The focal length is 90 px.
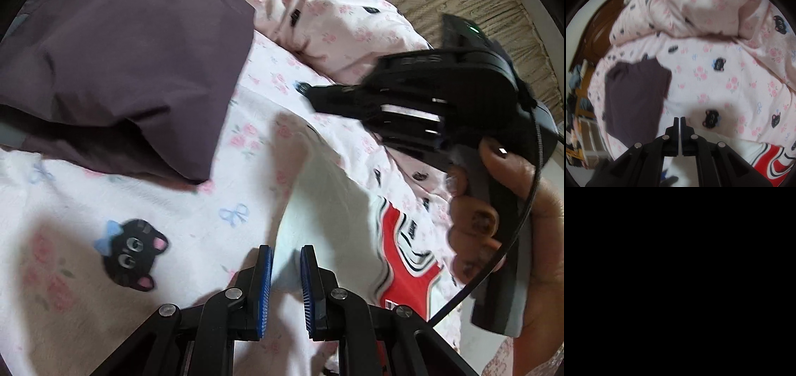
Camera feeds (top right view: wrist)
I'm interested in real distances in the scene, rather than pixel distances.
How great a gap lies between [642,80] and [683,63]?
99 millimetres

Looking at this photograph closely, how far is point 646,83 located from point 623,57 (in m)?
0.326

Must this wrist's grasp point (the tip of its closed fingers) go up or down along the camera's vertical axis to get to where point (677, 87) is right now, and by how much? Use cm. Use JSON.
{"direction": "up", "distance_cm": 5.7}

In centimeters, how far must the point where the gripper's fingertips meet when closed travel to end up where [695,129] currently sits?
3.2

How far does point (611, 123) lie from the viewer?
0.557 feet

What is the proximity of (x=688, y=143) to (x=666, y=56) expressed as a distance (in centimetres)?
21.1

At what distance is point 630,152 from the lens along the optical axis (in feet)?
0.168

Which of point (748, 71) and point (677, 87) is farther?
point (677, 87)

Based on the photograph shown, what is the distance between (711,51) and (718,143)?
0.180 meters

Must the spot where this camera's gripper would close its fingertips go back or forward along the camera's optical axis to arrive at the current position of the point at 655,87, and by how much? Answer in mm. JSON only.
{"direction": "forward", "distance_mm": 28}

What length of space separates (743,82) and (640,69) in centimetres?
19.1

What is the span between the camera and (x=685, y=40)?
210mm

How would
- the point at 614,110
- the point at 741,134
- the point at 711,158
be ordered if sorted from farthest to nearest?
the point at 614,110, the point at 741,134, the point at 711,158

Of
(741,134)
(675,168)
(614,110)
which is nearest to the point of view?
(741,134)

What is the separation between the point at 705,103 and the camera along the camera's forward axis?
0.148m

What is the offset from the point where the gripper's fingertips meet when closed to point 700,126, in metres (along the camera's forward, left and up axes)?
(0.008, -0.035, -0.012)

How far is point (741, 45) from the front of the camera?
4.98 inches

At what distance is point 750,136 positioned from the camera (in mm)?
99

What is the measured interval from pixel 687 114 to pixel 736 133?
9.3 cm

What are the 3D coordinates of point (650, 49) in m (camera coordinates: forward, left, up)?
(0.254, 0.095, 0.158)

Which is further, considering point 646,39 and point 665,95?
point 646,39

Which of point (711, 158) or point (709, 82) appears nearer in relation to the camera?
point (711, 158)

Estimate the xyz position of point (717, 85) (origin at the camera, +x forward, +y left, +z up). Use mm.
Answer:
(154, -72, 21)

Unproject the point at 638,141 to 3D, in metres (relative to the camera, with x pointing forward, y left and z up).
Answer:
(0.134, 0.074, -0.083)

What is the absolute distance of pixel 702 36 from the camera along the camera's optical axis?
0.186 m

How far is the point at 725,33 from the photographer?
134 millimetres

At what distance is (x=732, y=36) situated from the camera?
13.9 cm
